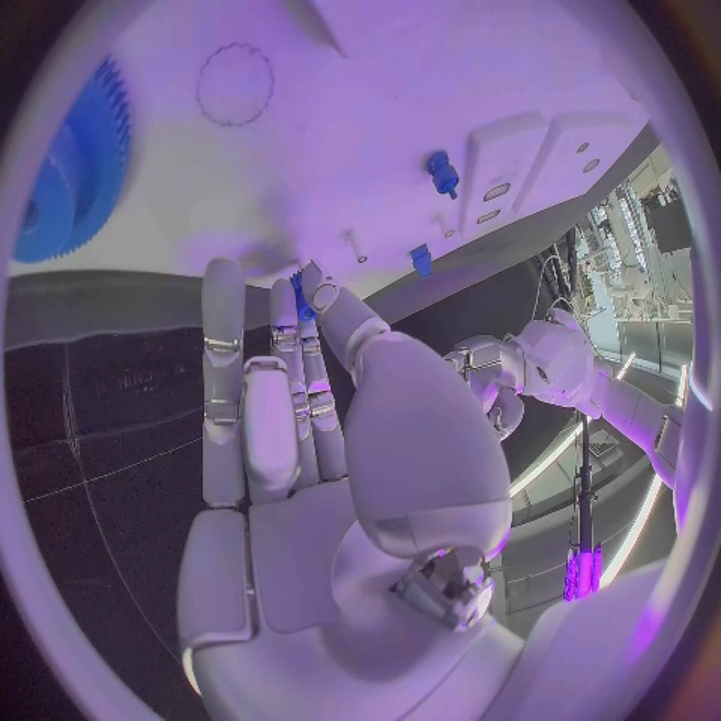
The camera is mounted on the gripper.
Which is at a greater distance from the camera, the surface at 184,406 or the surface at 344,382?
the surface at 344,382
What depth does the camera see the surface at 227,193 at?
approx. 6.4 centimeters
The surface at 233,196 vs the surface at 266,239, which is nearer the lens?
the surface at 233,196
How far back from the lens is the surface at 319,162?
approx. 7.2 centimeters
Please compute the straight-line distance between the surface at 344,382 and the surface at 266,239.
approx. 72.6 centimeters
